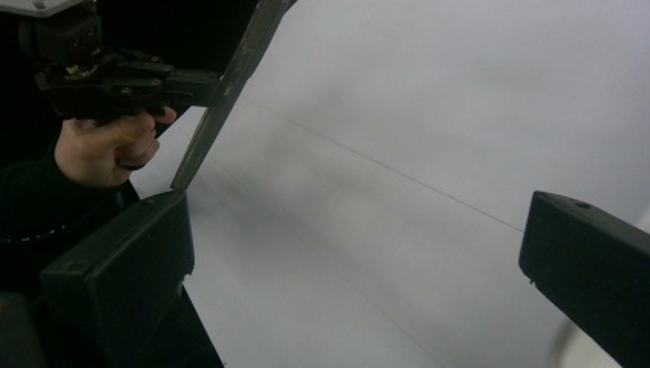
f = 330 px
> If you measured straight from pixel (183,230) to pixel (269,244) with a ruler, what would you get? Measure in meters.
0.219
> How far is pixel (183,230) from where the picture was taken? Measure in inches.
3.3
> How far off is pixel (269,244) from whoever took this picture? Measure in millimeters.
299
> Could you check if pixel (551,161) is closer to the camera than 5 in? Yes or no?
no
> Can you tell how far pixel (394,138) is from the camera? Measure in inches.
11.7
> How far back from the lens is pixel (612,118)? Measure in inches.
8.5
